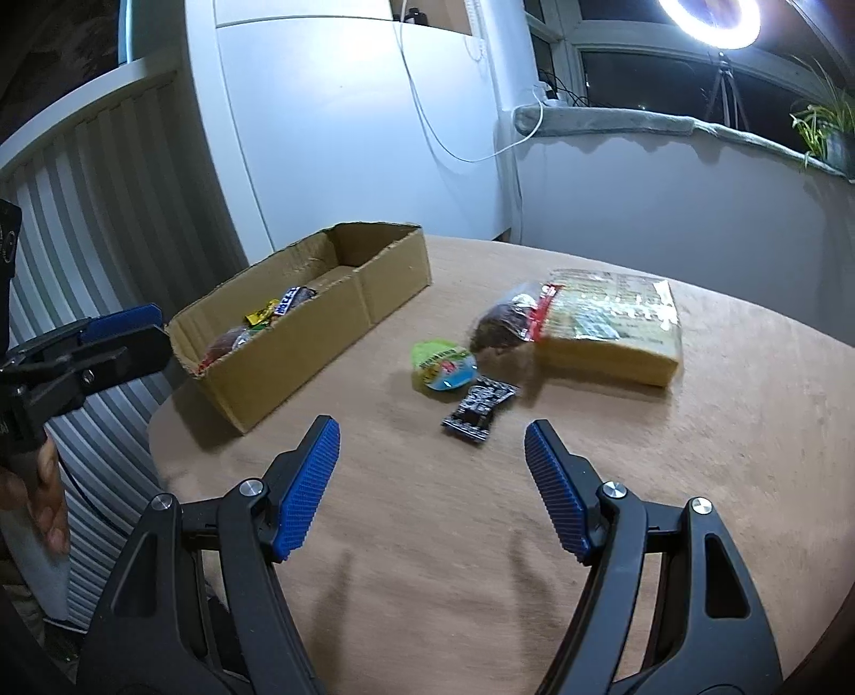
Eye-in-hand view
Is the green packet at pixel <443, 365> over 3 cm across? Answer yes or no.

Yes

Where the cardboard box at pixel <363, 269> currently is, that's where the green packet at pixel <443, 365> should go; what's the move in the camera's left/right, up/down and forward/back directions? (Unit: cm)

6.4 cm to the left, 7.5 cm up, 4.8 cm forward

